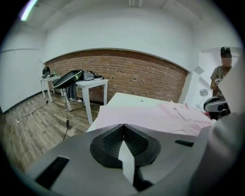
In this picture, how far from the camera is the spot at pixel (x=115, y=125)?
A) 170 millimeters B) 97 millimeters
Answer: B
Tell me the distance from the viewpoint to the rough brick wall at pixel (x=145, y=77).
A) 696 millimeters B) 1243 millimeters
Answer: B
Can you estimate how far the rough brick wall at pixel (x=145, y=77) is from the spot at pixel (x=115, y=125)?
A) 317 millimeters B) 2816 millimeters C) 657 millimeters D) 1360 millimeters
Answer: D
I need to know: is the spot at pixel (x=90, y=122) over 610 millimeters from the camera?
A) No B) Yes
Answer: B
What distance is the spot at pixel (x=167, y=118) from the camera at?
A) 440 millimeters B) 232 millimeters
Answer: B
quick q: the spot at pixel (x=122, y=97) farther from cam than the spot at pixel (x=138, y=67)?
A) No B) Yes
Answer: A
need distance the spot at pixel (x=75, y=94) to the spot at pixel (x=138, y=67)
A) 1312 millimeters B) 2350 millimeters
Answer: A
